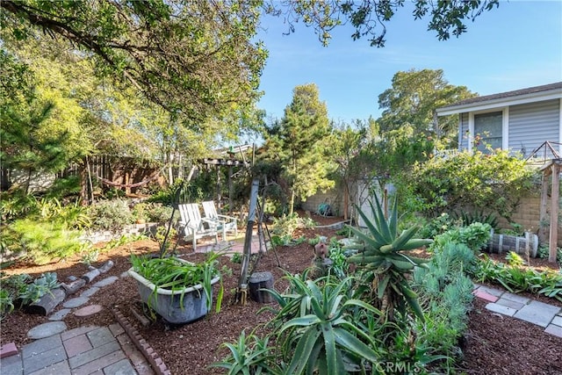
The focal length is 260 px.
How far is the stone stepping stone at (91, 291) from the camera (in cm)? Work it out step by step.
Endpoints: (80, 296), (97, 287)
Physical size ~ 23.3 cm
Apparent size = sqrt((97 - 80)**2 + (296 - 287)**2) = 19 px
Distance = focal length * physical size / apparent size = 260 * 23.3 / 19 = 318.8 cm
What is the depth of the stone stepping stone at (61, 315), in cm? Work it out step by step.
Endpoints: (50, 320), (69, 308)
Physical size ~ 23.2 cm
Apparent size = sqrt((69 - 50)**2 + (320 - 308)**2) = 22 px
Distance = focal length * physical size / apparent size = 260 * 23.2 / 22 = 274.2 cm
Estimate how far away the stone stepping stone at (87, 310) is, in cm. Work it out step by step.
Endpoints: (74, 315), (102, 306)
Physical size ~ 30.2 cm
Apparent size = sqrt((102 - 74)**2 + (315 - 306)**2) = 29 px
Distance = focal length * physical size / apparent size = 260 * 30.2 / 29 = 270.8 cm
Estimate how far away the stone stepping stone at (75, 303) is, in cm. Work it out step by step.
Endpoints: (62, 305), (88, 300)
Physical size ~ 29.8 cm
Apparent size = sqrt((88 - 62)**2 + (305 - 300)**2) = 26 px
Distance = focal length * physical size / apparent size = 260 * 29.8 / 26 = 298.0 cm
